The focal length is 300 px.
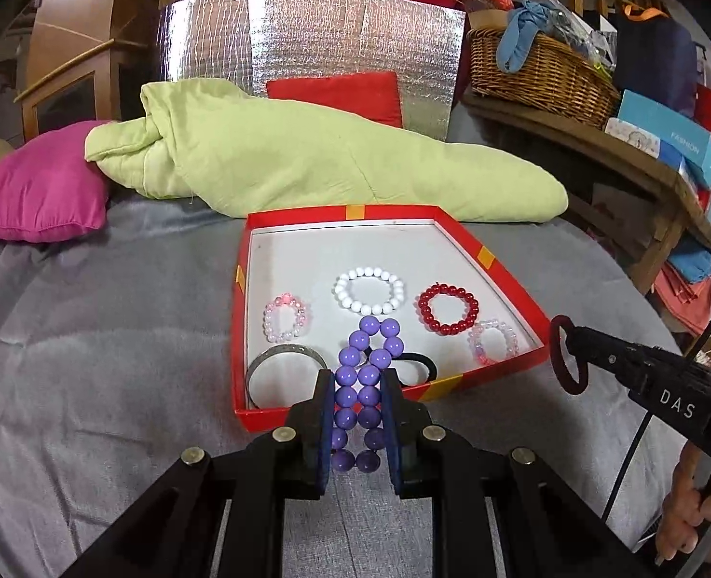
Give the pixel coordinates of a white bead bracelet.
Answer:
(369, 291)

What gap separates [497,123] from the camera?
3.072 feet

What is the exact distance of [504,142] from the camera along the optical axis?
0.973 metres

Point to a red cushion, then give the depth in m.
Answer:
(334, 96), 0.767 m

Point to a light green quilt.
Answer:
[315, 158]

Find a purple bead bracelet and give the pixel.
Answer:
(361, 380)

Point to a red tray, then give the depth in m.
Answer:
(486, 256), 0.321 m

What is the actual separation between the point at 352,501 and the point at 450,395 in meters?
0.106

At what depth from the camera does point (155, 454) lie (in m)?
0.144

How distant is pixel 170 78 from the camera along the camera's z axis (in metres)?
0.639

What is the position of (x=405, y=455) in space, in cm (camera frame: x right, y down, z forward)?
(1.4, 4.4, 7.0)

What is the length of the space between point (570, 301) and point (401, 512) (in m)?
0.334

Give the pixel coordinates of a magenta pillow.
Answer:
(35,193)

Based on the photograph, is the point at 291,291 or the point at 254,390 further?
the point at 291,291

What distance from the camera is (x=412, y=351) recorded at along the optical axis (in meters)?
0.233

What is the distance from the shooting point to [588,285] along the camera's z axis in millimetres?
353

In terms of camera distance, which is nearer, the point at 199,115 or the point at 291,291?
the point at 291,291

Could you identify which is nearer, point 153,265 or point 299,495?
point 299,495

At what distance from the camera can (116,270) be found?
0.302 meters

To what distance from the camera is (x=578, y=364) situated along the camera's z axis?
143 millimetres

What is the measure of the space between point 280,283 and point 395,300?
4.57 inches

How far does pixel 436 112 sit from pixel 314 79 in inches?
16.89

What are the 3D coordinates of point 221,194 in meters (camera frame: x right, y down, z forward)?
(-0.185, -0.132, 0.366)
